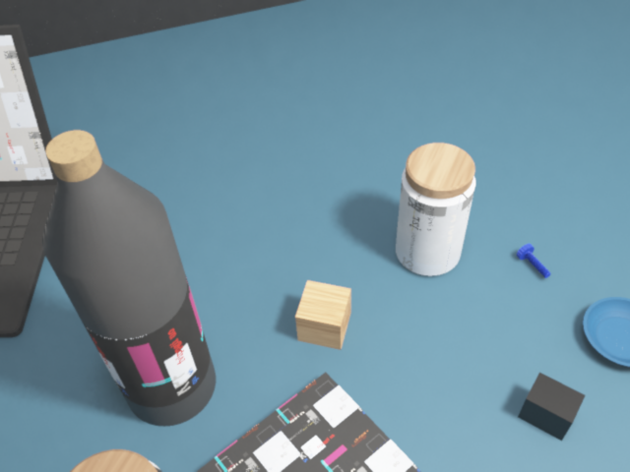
Q: Estimate the camera's range to the spot at pixel [237, 131].
A: 884 mm
Q: Check whether the bowl at [626, 331] lies at a greater depth than the bottle at [127, 283]. Write 1 for yes and 0 for no.
A: 1
Q: What is the true 3D distance from the spot at pixel [237, 131] to the bottle at [127, 283]?
A: 459 mm
Q: In this picture, how far from the camera is the cube at [323, 315]?
A: 645 mm
Q: So how far away from us is the block at [551, 406] in this picture?
A: 586 mm
Q: Is the spot at pixel [480, 198] further away from the camera than the spot at pixel [234, 450]? Write 1 for yes and 0 for no.
A: 1
Q: Can you tell me which is farther away, the spot at pixel [322, 325] or the spot at pixel [10, 224]?
A: the spot at pixel [10, 224]
